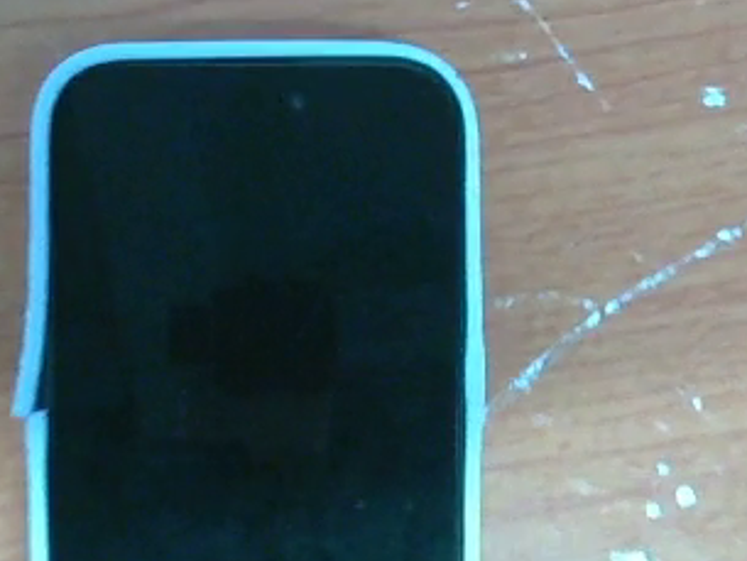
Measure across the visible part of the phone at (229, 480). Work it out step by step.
True span ≈ 7.8 cm
Endpoints: (30, 480), (478, 480)
Span in pixels = 478 - 30 = 448 px
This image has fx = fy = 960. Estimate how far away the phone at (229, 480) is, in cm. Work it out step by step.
Distance from the camera = focal length × true span / span in pixels = 960 × 7.8 / 448 = 16.7 cm
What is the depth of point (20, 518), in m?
0.173
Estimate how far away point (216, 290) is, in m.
0.163
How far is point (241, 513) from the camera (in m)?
0.165
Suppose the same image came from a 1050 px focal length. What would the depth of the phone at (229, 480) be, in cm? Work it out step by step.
Distance from the camera = focal length × true span / span in pixels = 1050 × 7.8 / 448 = 18.3 cm
